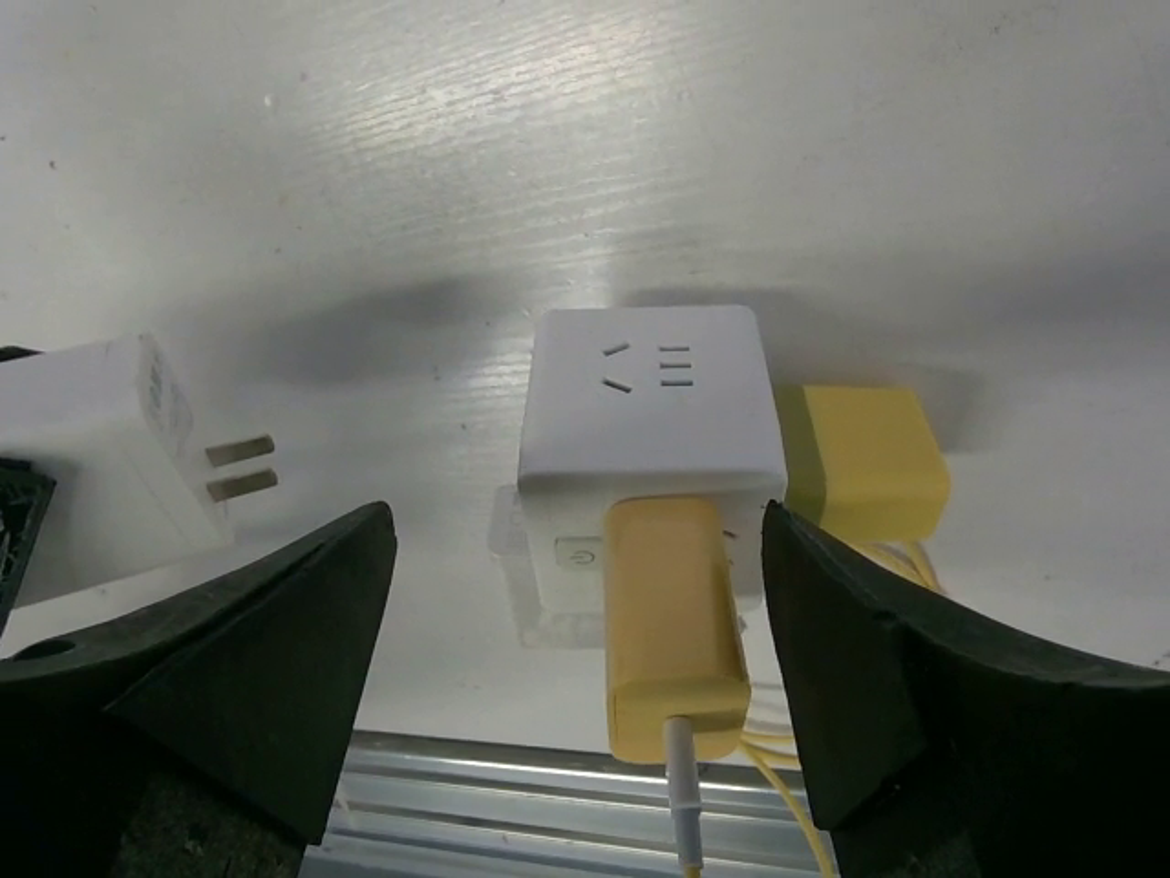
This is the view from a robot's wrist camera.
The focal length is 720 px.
Question: In a top-bottom mirrored copy of this photo, which side shows the charger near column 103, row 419, right or left?
Answer: Left.

Question: If a finger tracing straight across the picture must touch the yellow plug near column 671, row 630 before the charger, does it start from the left or right?
Answer: Right.

